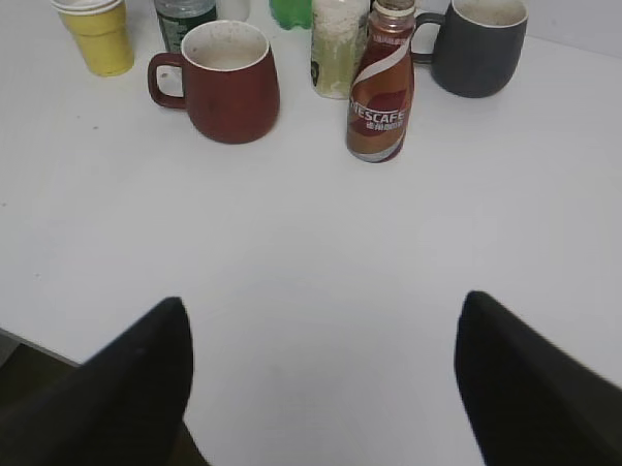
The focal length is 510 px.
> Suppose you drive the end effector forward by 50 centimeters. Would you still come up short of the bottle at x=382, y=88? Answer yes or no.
No.
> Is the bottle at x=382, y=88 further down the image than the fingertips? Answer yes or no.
No.
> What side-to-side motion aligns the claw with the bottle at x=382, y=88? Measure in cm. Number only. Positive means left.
-5.0
